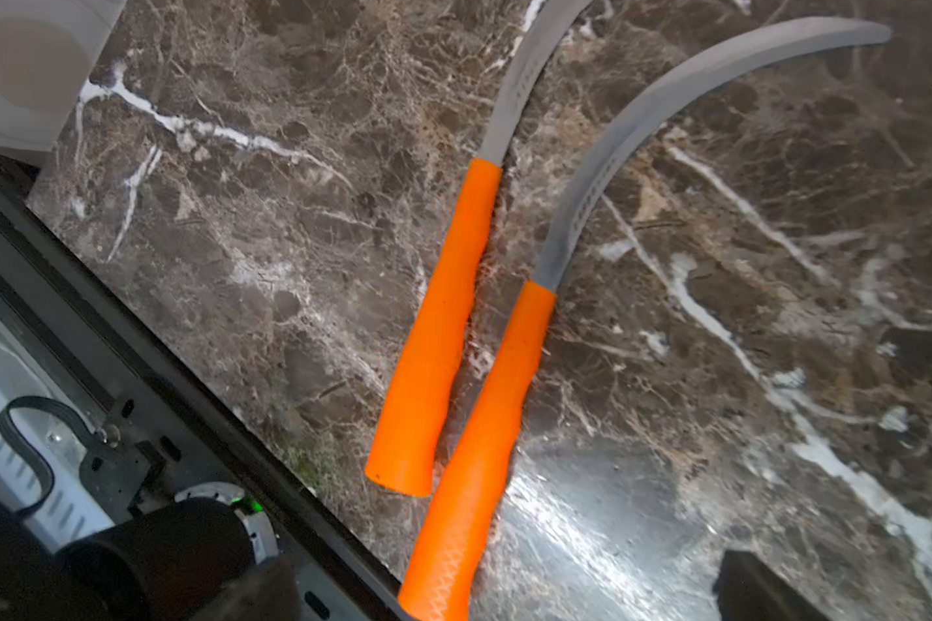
1. If we only count the gripper's forward direction, how far is the orange-handled sickle at (451,543) from the fingertips?
roughly 2.6 inches
2. Should you shift left or right to be lined up with the orange-handled sickle at (451,543)?
left
